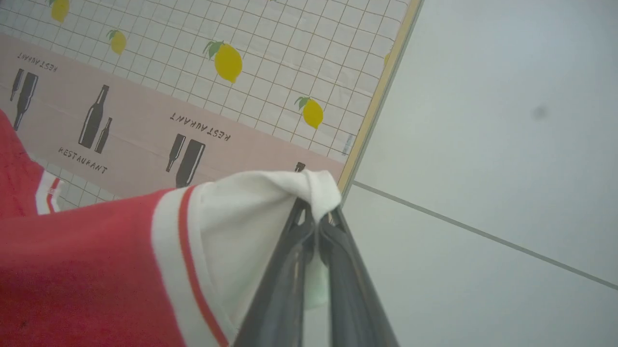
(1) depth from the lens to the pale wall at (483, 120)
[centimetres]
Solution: 73.3cm or so.
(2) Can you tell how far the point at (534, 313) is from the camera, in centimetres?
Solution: Around 71.1cm.
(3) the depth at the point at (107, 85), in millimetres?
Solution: It's 647mm away.
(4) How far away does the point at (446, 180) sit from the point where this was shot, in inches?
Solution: 29.2in, roughly.
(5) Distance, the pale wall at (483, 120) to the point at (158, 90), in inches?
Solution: That's roughly 37.9in.
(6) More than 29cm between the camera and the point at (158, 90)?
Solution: Yep
